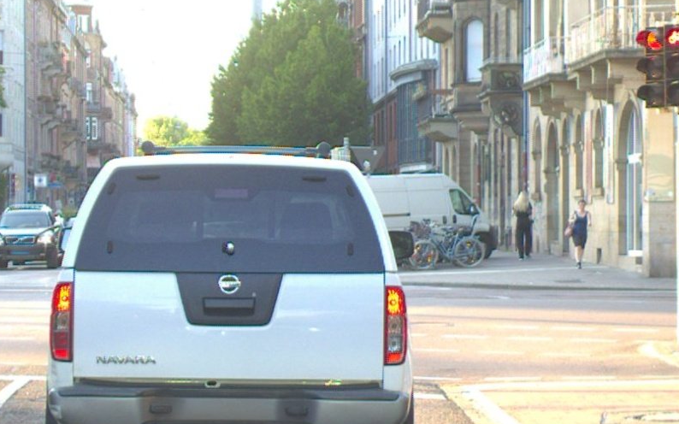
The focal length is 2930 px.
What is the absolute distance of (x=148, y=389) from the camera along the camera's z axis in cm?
1417

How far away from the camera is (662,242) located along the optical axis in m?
64.2

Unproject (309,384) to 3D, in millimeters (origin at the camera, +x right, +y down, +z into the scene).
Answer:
(-143, 827, 14140)

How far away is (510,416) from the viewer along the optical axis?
68.5 feet

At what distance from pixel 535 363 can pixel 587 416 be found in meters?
6.15

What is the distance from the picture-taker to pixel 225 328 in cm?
1403

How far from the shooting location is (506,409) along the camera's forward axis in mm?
21428

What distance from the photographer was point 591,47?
7052cm

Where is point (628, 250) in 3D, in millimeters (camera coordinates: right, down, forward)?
(6653, 863, 67371)

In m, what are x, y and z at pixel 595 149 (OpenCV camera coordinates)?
(6.44, -1.58, 73.86)

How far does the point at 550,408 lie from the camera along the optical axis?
2146 cm

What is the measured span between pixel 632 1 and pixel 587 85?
3918mm

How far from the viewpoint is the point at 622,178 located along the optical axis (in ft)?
227

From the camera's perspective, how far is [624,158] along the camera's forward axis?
6921 cm

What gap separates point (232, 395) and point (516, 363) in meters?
12.5
